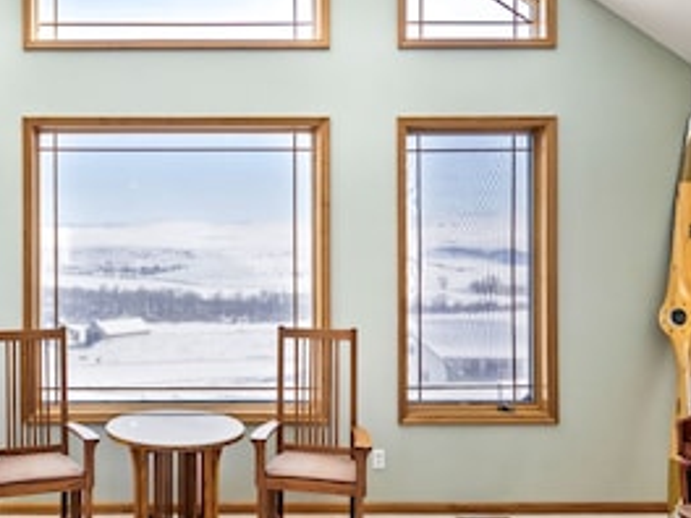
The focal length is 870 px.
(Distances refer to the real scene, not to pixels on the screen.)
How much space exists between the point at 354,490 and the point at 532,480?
1.38 m

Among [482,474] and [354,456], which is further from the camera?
[482,474]

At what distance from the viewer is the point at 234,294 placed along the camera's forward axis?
4803mm

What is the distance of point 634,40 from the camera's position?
5.04m

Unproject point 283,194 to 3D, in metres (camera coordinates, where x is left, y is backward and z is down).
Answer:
(0.35, -4.82, -0.36)

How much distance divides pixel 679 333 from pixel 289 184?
6.90 ft

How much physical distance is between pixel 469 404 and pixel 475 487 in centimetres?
44

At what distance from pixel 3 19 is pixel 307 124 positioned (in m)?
1.73

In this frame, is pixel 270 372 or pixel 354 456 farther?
pixel 270 372

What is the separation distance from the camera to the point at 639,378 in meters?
5.16

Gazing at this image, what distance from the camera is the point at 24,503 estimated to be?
443 cm

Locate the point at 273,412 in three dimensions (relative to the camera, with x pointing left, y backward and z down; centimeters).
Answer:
(41, -478, 82)

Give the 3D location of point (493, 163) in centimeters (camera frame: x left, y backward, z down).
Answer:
(-78, -504, -54)

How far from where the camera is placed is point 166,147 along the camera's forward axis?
15.3 ft

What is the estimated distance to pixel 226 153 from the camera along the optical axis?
4748 millimetres

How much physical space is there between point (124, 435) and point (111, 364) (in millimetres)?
752

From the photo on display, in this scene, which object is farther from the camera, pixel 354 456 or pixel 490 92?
pixel 490 92

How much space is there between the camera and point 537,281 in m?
5.09

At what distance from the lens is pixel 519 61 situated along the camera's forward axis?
4932 mm

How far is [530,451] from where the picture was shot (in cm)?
504

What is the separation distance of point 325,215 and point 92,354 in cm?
148
